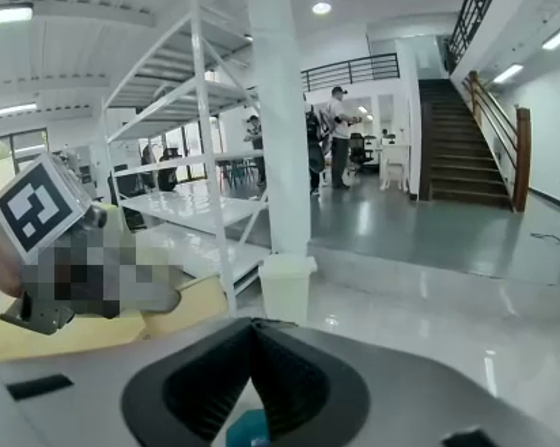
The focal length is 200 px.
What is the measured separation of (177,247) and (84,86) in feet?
11.42

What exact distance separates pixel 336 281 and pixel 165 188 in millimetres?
3297

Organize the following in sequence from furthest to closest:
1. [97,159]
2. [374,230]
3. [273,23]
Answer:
[97,159]
[374,230]
[273,23]

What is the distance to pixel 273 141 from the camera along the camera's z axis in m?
1.29

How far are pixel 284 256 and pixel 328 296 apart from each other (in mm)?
514

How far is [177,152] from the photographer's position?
3295mm

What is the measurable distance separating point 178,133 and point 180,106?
19.715 ft

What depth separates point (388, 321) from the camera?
118.7 centimetres

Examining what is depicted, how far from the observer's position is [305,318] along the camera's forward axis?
123.4 centimetres

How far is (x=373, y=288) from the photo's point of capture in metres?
1.43

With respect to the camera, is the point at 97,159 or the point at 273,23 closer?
the point at 273,23

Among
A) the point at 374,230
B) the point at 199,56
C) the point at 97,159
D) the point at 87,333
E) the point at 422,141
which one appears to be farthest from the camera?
the point at 97,159

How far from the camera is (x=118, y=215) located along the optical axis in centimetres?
103.8

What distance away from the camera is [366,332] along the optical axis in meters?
1.13

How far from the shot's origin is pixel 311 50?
5.72 metres

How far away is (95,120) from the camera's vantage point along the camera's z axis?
3.36 meters

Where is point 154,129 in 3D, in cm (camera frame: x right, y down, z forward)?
(-137.0, -104.5, 187.2)

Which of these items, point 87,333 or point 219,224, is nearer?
point 87,333

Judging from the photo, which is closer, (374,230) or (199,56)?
(199,56)

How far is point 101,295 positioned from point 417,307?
64.97 inches

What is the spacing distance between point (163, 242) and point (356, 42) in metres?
7.57

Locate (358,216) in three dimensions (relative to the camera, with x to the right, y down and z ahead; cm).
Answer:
(83.2, -6.8, 215.3)

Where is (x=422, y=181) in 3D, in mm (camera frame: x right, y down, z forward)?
(1938, -544, 2528)
